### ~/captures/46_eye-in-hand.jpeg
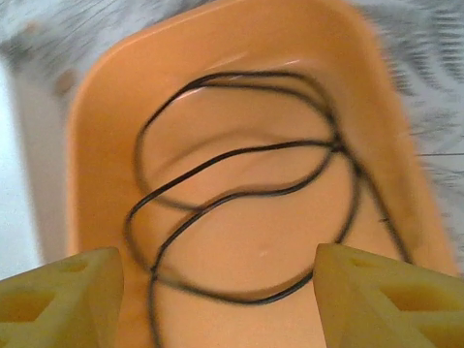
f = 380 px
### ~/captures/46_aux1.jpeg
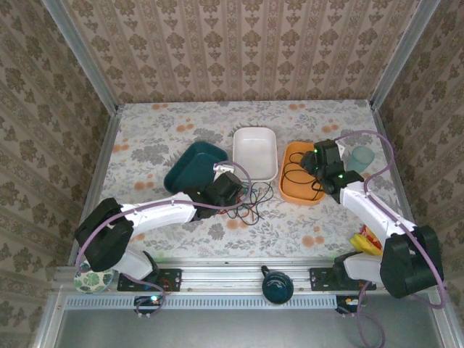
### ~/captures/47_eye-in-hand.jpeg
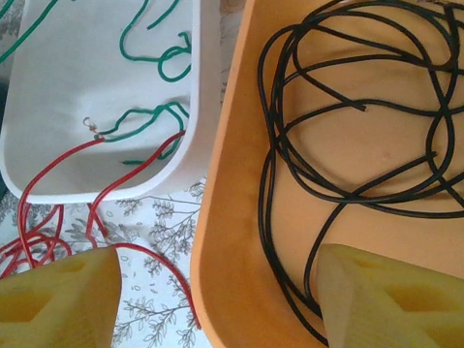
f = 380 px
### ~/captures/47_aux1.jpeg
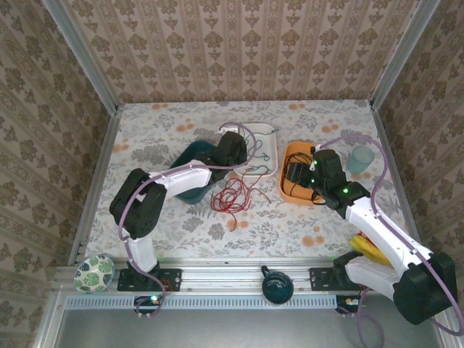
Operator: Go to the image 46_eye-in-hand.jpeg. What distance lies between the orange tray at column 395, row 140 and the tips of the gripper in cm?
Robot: 9.1 cm
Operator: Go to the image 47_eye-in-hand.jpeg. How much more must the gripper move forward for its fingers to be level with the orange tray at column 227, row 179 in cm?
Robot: 10.5 cm
